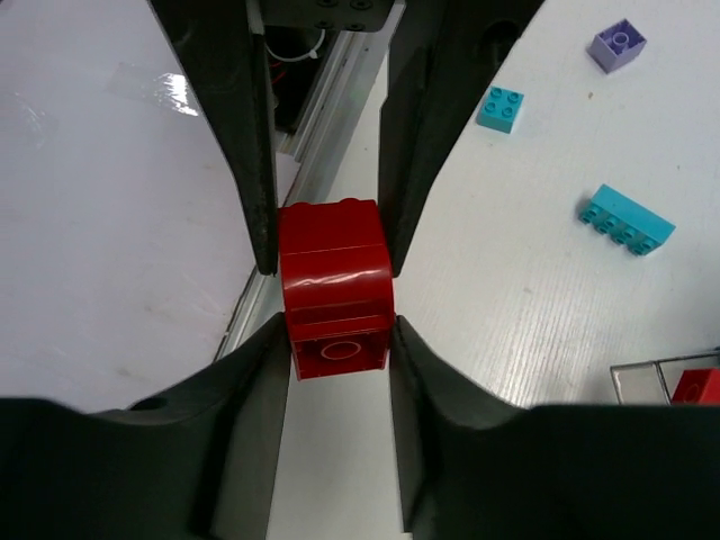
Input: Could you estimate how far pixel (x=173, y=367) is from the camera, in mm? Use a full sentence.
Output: Measured from the camera, pixel (x=173, y=367) is 410 mm away.
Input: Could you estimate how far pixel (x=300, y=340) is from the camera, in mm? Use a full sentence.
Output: Measured from the camera, pixel (x=300, y=340) is 133 mm away.
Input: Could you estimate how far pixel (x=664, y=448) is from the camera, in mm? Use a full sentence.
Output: Measured from the camera, pixel (x=664, y=448) is 31 mm away.
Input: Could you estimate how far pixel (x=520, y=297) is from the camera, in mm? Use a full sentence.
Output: Measured from the camera, pixel (x=520, y=297) is 378 mm away.
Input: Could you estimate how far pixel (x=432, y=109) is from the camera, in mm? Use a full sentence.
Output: Measured from the camera, pixel (x=432, y=109) is 102 mm away.
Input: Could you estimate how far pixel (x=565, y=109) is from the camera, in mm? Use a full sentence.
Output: Measured from the camera, pixel (x=565, y=109) is 413 mm away.
